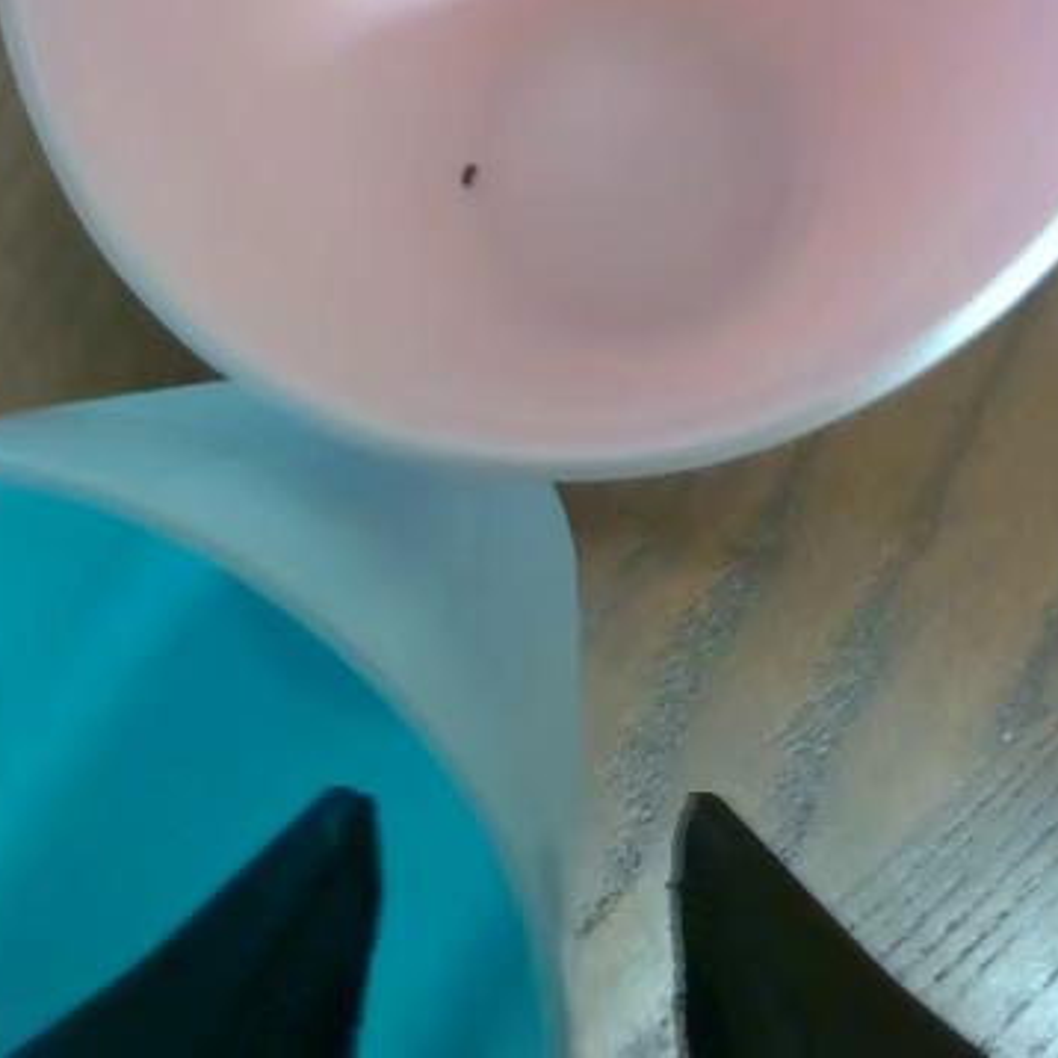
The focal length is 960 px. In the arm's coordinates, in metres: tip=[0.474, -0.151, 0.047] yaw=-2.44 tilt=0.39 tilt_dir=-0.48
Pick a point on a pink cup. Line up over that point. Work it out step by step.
Pink cup: pixel (571, 231)
Going straight down, the gripper lands at: (569, 726)
Gap right in the picture ≈ 0.000 m
Gap up in the picture ≈ 0.073 m
Picture right, in the arm's axes = (cos(yaw), sin(yaw)) = (cos(-2.44), sin(-2.44)) = (-0.764, -0.645)
Picture up, in the arm's axes = (-sin(yaw), cos(yaw)) = (0.645, -0.764)
Move = gap right × picture right + gap up × picture up = 0.000 × (-0.764, -0.645) + 0.073 × (0.645, -0.764) = (0.047, -0.056) m
New position = tip + move = (0.474, -0.151) + (0.047, -0.056) = (0.521, -0.207) m
Distance to move = √(0.047² + (-0.056)²) = 0.073 m
Lined up before the move (within 0.02 m)? 0.073 ≥ 0.02, so no
